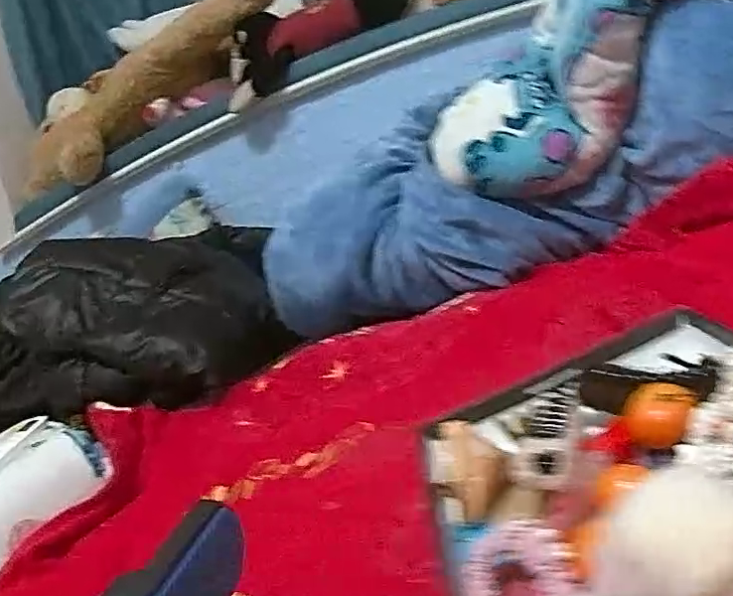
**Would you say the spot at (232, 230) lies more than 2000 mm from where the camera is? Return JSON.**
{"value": false}

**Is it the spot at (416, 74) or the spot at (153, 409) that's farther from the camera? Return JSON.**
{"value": "spot at (416, 74)"}

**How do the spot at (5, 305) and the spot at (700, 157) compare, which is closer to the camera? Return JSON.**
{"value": "spot at (700, 157)"}

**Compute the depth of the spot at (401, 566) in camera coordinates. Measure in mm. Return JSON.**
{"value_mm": 340}

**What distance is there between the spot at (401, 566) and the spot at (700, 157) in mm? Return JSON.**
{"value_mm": 519}

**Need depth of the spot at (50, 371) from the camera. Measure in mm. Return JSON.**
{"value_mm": 884}

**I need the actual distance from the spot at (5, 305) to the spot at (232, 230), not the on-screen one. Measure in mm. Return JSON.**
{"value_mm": 483}

